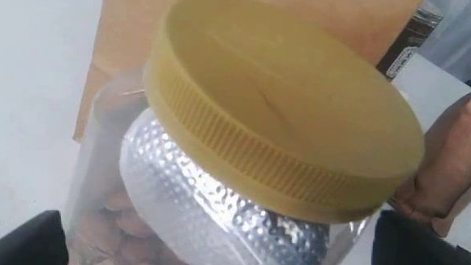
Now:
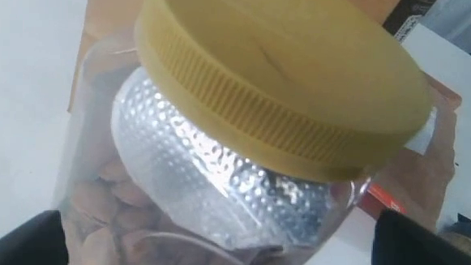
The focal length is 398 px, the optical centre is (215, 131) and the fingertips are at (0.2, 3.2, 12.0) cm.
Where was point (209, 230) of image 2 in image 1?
out of view
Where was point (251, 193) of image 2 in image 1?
[253, 232]
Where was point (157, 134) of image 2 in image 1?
[164, 173]
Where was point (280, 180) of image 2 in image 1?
[282, 220]
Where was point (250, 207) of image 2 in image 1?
[252, 246]
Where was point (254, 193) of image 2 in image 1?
[257, 232]
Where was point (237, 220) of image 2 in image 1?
[240, 257]
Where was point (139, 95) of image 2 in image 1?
[147, 134]
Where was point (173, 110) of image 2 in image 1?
[180, 151]
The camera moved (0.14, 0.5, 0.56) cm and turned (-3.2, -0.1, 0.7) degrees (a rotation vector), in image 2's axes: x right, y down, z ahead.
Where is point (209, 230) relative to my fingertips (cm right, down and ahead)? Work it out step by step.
In image 1: out of view, so can't triangulate
Estimated depth ≈ 11.6 cm
Right of the camera = (x − centre x) × depth ÷ focal length = (209 − 215) × 11.6 ÷ 398 = -0.2 cm
Down from the camera = (y − centre y) × depth ÷ focal length = (230 − 131) × 11.6 ÷ 398 = 2.9 cm
From the fingertips = (right, down, depth) − fingertips = (-0.2, 2.9, 11.6) − (0.2, 3.2, 12.0) = (-0.4, -0.3, -0.4) cm
Between the fingers? yes
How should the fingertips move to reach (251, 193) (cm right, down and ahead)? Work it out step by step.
In image 1: (253, 232)
Lens distortion: small
With the camera's turn undone = (253, 232) rotated by (3.2, 0.1, -0.7) degrees = (254, 208)
Disparity in y = 208 − 193 = 15 px
Pixels from centre = 208 − 131 = 77 px
Depth = (focal length × move down − pixels from centre × move ahead) ÷ disparity = (398 × 0.5 − 77 × 0.56) ÷ 15 = (199 − 43.12) ÷ 15 = 155.88 ÷ 15 = 10.4 cm
Right of the camera = (x − centre x) × depth ÷ focal length = (251 − 215) × 10.4 ÷ 398 = 0.9 cm
Down from the camera = (y − centre y) × depth ÷ focal length = (193 − 131) × 10.4 ÷ 398 = 1.6 cm
From the fingertips = (right, down, depth) − fingertips = (0.9, 1.6, 10.4) − (0.2, 3.2, 12.0) = (0.7, -1.6, -1.6) cm
Between the fingers? no
